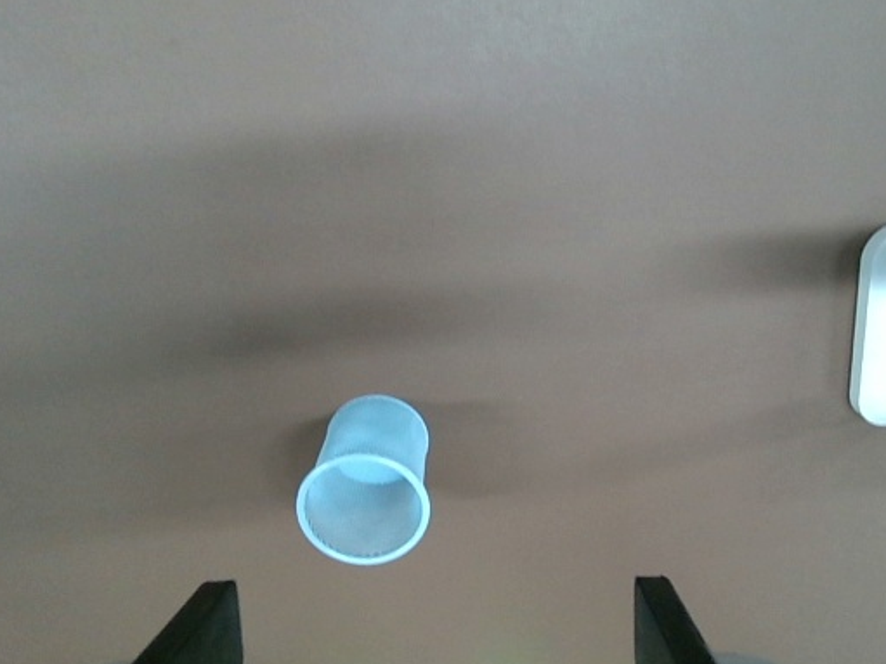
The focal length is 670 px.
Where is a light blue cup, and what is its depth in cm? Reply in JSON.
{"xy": [368, 484], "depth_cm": 52.4}
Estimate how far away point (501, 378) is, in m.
0.530
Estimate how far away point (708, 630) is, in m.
0.646
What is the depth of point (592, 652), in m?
0.648
